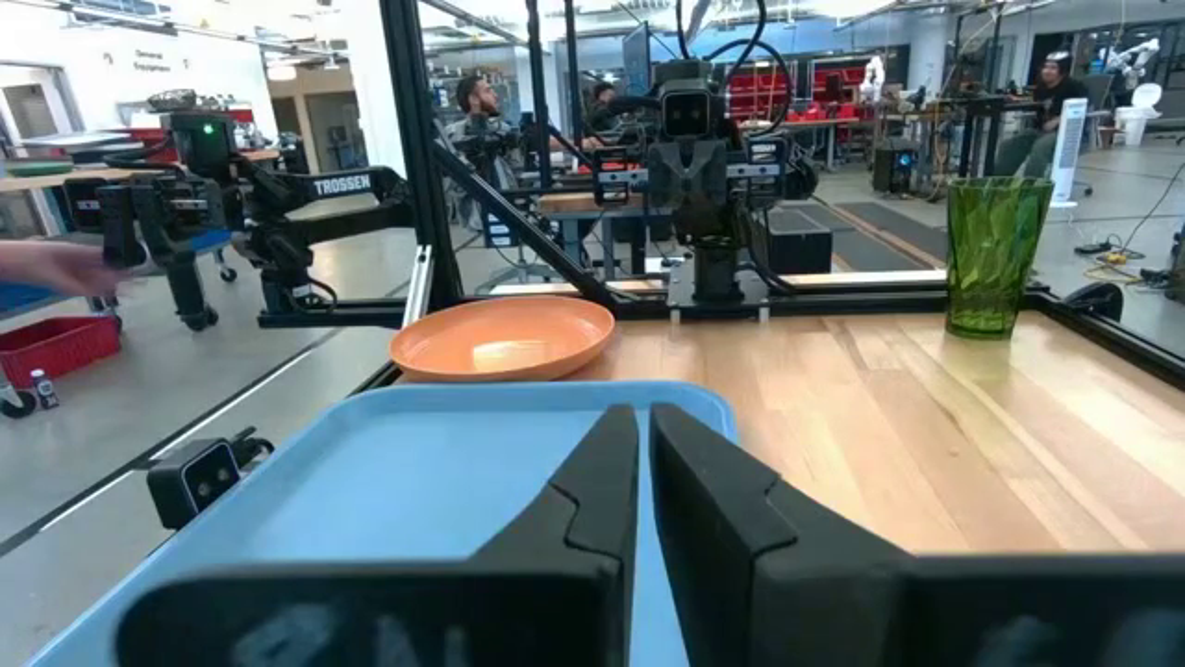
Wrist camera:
Prompt: Estimate the offset from the camera to the green cup in centimetres, expressed along x right, y up, z backward.
Response: (40.1, 12.6, -58.9)

